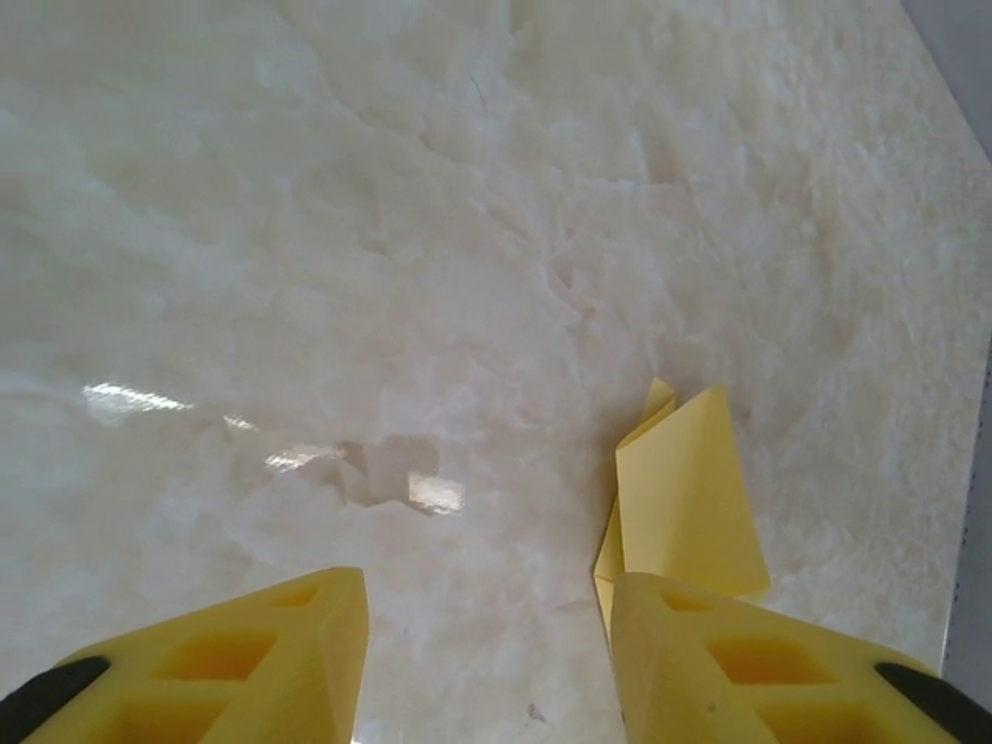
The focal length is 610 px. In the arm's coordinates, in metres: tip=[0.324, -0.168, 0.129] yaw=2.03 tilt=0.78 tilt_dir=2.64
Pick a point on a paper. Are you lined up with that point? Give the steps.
Paper: pixel (659, 461)
Going straight down, the gripper lands at: (249, 478)
Gap right in the image ≈ 0.158 m
Gap up in the image ≈ -0.007 m (as if seen from straight overhead; perspective puts the point's pixel above the landing spot)
Image right, in the arm's axes = (cos(yaw), sin(yaw)) = (cos(2.03), sin(2.03)) = (-0.443, 0.896)
Image up, in the arm's axes = (-sin(yaw), cos(yaw)) = (-0.896, -0.443)
Move = gap right × image right + gap up × image up = 0.158 × (-0.443, 0.896) + (-0.007) × (-0.896, -0.443) = (-0.064, 0.145) m
Target = tip + move = (0.324, -0.168) + (-0.064, 0.145) = (0.260, -0.023) m
Distance to move = √((-0.064)² + 0.145²) = 0.158 m
Lined up (within 0.02 m)? 0.158 ≥ 0.02, so no
